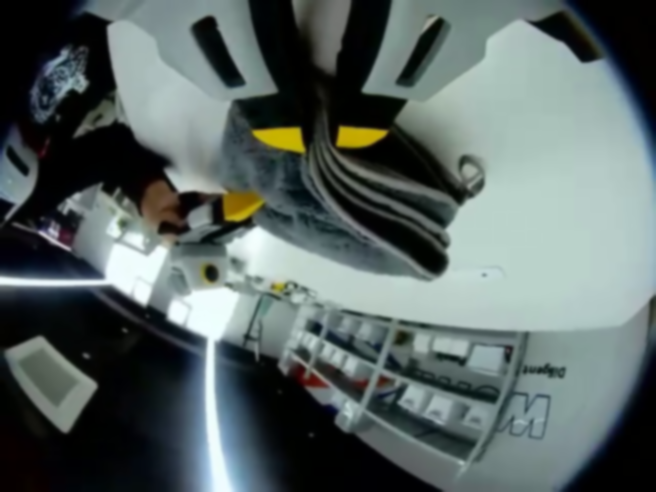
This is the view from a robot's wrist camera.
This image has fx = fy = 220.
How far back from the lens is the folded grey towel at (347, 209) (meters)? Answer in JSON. {"result_m": 0.12}
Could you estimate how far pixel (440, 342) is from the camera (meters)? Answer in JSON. {"result_m": 1.99}
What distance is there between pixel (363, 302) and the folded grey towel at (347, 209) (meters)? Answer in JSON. {"result_m": 0.86}
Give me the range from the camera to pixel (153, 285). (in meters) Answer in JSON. {"result_m": 4.62}
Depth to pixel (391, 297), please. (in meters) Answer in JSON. {"result_m": 0.64}
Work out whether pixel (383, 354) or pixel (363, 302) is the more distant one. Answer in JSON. {"result": "pixel (383, 354)"}
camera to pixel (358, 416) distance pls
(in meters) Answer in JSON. {"result_m": 1.98}
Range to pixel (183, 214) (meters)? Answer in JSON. {"result_m": 0.26}
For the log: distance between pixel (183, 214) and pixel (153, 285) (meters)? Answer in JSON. {"result_m": 6.37}
